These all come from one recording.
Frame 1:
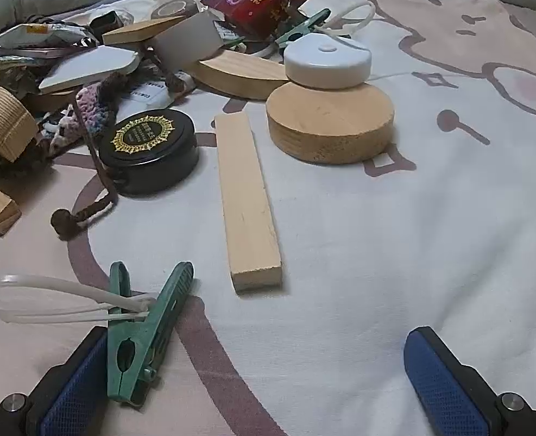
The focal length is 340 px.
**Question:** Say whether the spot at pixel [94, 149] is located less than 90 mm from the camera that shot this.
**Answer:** No.

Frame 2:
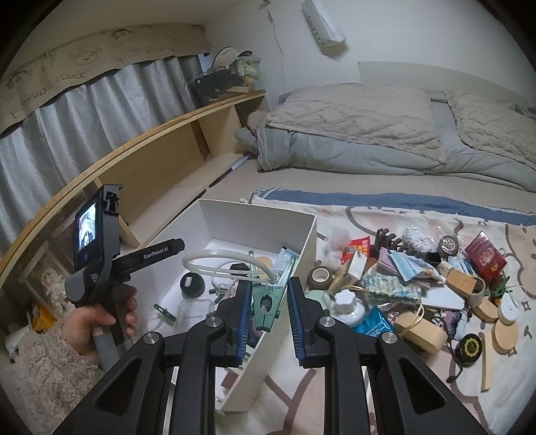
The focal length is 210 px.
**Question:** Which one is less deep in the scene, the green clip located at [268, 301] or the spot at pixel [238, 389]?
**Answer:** The green clip located at [268, 301].

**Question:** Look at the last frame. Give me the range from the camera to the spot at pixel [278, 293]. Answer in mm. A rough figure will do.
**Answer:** 115 mm.

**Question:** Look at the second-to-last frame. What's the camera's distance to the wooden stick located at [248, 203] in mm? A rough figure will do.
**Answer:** 125 mm.

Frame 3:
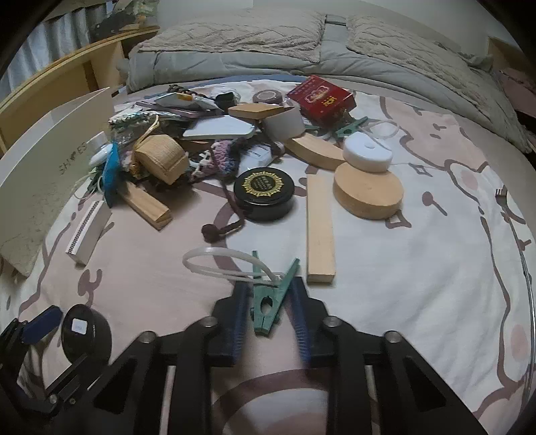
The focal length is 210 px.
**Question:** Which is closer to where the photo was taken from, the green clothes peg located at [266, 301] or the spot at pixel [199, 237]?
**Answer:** The green clothes peg located at [266, 301].

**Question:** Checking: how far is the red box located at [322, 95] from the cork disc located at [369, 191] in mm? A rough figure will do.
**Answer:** 151 mm.

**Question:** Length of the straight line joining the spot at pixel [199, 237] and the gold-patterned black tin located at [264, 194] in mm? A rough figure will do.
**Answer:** 59 mm.

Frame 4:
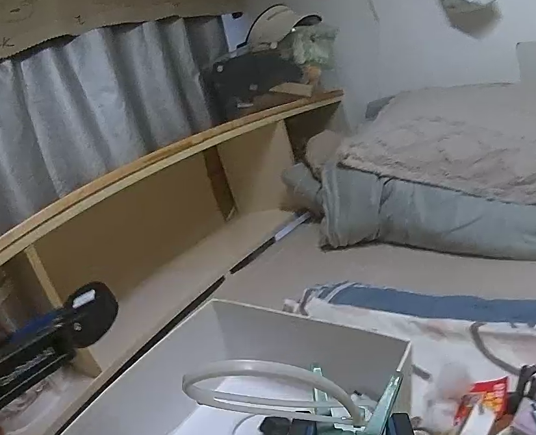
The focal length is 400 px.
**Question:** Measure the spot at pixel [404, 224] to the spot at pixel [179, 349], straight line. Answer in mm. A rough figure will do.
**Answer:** 511 mm.

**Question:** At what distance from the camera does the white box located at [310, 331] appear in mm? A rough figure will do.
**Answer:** 418 mm.

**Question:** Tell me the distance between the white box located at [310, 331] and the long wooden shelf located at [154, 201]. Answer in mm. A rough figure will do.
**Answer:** 716 mm.

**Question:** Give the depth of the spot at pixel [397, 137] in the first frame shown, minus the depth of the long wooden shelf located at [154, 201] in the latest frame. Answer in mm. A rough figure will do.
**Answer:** -861 mm.

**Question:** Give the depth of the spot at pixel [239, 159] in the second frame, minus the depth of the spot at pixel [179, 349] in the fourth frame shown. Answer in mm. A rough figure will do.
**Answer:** 478 mm.

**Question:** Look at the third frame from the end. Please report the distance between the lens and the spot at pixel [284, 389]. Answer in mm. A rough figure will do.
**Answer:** 218 mm.

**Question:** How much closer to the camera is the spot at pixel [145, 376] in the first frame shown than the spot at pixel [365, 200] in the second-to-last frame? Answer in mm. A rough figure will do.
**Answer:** 60 mm.

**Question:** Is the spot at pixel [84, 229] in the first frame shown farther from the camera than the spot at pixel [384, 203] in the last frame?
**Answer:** No.

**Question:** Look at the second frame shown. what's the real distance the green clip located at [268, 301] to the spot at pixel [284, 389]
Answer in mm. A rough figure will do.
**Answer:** 203 mm.

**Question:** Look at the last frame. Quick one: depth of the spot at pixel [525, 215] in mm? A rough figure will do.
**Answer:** 640 mm.

